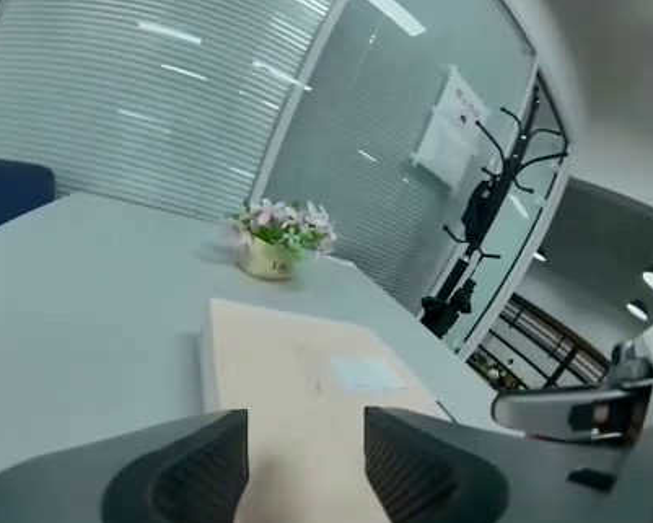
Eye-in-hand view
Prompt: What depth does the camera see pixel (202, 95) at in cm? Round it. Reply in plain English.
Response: The depth of pixel (202, 95) is 59 cm.

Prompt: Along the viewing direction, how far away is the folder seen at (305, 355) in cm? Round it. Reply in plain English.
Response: In this image, the depth of the folder seen at (305, 355) is roughly 24 cm.

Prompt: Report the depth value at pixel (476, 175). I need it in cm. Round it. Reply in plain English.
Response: Pixel (476, 175) lies at roughly 111 cm from the camera.

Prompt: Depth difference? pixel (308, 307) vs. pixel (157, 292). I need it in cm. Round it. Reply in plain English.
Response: The range offset of pixel (308, 307) beyond pixel (157, 292) is 16 cm.

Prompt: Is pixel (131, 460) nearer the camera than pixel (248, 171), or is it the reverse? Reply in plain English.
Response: Comparing pixel (131, 460) with pixel (248, 171), the nearer to the camera is pixel (131, 460).

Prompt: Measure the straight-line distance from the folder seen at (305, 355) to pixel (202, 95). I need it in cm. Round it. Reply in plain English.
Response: The vector from the folder seen at (305, 355) to pixel (202, 95) has a length of 76 cm.

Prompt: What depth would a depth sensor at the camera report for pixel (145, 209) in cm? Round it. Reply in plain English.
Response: From where the picture was taken, pixel (145, 209) is about 61 cm away.

